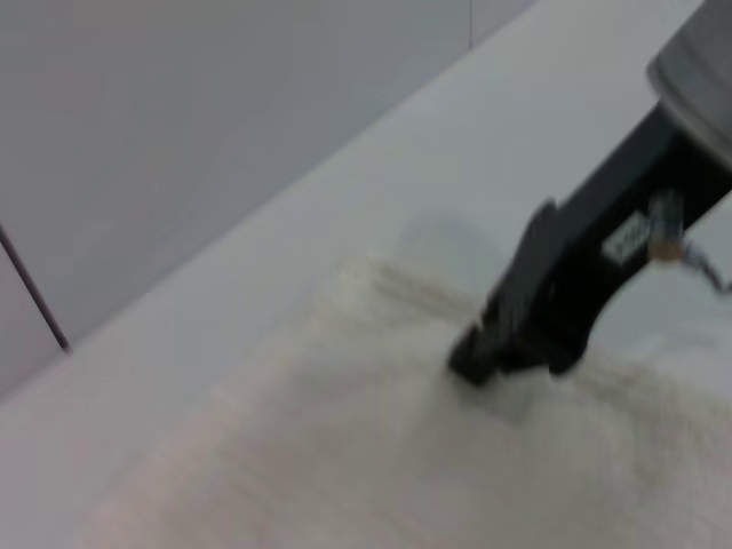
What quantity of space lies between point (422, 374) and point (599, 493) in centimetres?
9.0

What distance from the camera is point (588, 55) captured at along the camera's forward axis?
1.744 ft

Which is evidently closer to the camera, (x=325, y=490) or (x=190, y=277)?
(x=325, y=490)

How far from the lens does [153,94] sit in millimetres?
339

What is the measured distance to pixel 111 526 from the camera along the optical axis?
28.5 centimetres

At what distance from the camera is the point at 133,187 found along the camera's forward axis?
0.355 m

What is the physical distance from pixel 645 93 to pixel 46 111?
1.247ft

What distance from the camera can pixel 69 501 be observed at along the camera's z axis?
298mm

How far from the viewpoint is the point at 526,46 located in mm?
554

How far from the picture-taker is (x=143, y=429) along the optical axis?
32.1 centimetres

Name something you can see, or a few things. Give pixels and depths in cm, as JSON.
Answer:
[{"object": "towel", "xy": [342, 458], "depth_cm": 29.6}]

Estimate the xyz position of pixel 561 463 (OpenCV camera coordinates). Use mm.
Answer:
(81, 75, 282)

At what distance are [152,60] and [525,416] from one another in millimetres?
236

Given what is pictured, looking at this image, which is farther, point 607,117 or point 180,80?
point 607,117

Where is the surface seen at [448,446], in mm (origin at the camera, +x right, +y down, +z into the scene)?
(38, 71, 293)

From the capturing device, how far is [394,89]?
0.496 meters

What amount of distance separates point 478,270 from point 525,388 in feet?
0.263

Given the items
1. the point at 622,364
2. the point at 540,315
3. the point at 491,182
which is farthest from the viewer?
the point at 491,182
